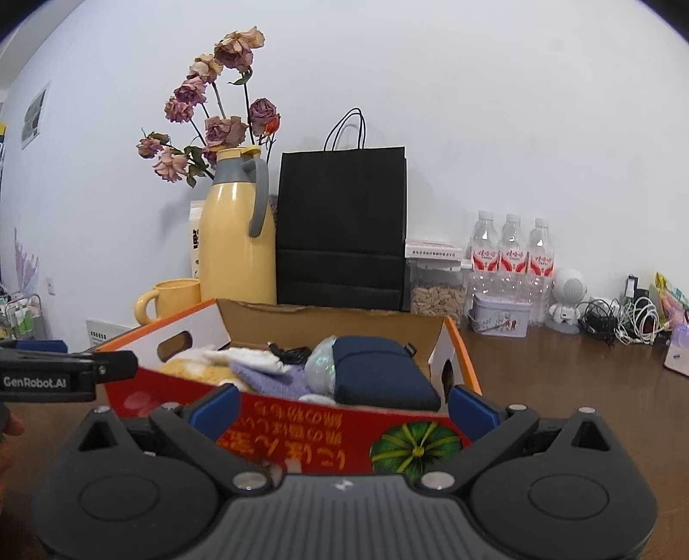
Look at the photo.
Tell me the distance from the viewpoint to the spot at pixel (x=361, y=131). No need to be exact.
63 centimeters
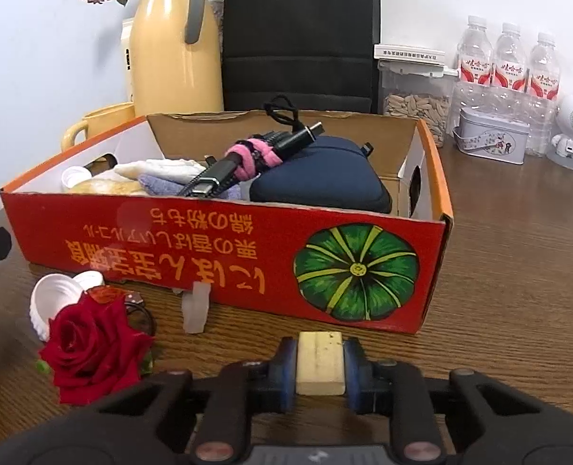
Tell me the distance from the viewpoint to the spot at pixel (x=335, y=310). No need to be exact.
18 centimeters
